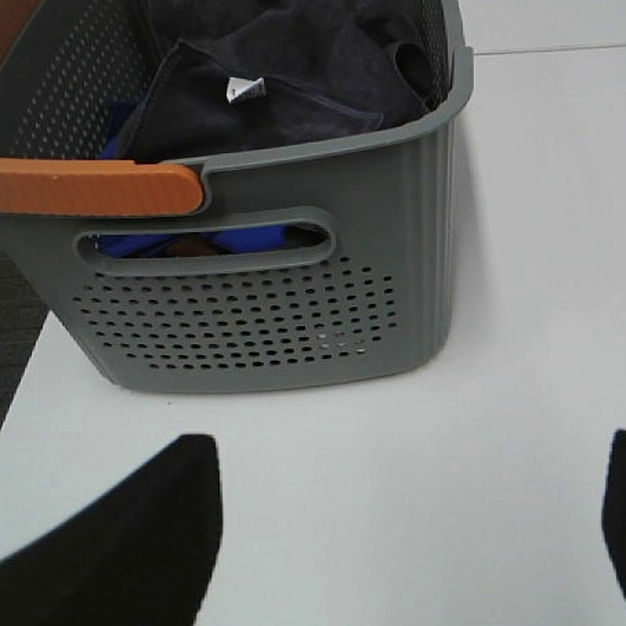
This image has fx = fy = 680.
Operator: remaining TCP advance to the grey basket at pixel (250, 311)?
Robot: about 245 mm
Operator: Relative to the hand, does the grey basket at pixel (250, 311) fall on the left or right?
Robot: left
